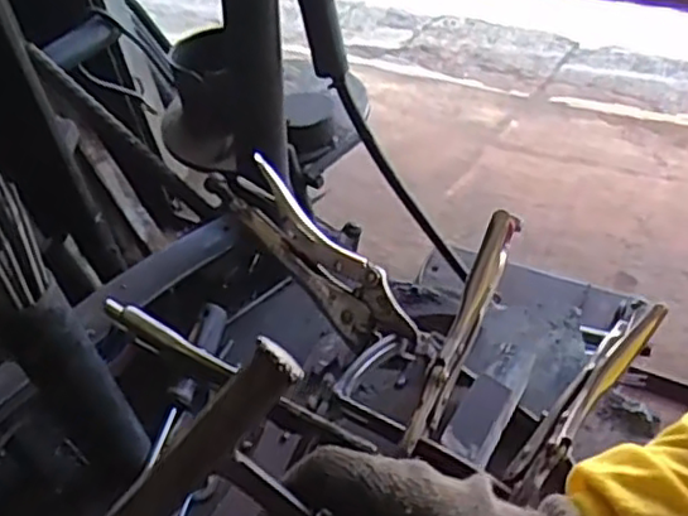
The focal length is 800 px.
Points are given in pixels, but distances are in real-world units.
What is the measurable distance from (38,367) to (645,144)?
2152 millimetres

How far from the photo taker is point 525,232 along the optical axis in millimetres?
1969

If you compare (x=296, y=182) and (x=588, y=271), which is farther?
(x=588, y=271)

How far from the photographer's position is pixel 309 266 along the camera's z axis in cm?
63.1

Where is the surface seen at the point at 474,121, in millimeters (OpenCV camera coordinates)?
(418, -438, 2543)

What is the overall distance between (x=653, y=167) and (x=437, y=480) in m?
2.140

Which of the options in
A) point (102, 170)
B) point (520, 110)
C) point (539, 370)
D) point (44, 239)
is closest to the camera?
point (539, 370)

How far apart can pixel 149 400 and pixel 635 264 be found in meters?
1.468

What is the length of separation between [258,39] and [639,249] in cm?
148.3

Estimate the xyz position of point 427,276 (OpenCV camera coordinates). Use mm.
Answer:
(127, 29, 1208)

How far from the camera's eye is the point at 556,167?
229.9cm

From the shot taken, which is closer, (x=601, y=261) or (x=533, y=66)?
(x=601, y=261)

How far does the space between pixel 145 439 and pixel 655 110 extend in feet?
7.547

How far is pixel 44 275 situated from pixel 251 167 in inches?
7.76

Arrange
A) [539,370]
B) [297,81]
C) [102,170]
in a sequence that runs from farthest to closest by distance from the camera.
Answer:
[102,170] > [297,81] > [539,370]

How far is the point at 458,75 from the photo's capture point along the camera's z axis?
284.2cm

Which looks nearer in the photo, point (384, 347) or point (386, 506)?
point (386, 506)

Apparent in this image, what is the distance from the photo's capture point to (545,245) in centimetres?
193.0

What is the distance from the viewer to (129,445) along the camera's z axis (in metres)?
0.656

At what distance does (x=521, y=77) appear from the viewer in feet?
9.007

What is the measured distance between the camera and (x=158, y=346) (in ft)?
1.818

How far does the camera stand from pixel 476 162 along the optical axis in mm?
2390

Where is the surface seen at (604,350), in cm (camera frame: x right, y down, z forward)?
(17.6, 6.2, 53.3)
